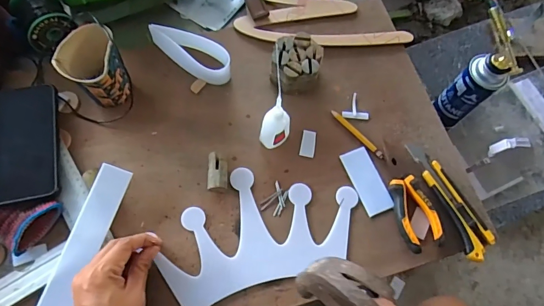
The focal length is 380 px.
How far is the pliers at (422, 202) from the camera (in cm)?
50.0
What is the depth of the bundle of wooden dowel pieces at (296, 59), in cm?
55.5
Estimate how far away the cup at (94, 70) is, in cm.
51.0
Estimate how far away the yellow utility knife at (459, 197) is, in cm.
50.8
